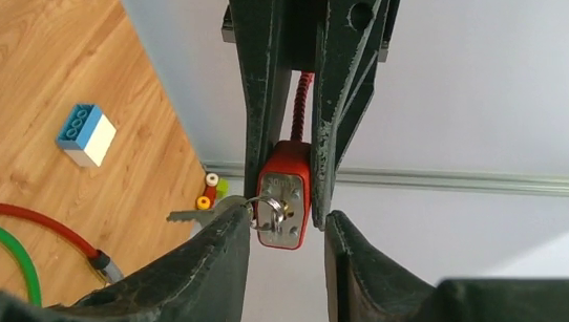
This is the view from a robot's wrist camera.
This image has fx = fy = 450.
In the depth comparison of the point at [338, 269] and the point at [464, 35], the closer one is the point at [338, 269].
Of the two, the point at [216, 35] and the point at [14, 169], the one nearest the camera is the point at [14, 169].
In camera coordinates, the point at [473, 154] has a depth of 35.1 inches.
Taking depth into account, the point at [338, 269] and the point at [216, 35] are 29.3 inches apart.
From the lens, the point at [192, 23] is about 30.7 inches away.
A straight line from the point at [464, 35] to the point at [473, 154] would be 11.3 inches long.
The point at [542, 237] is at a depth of 33.2 inches.
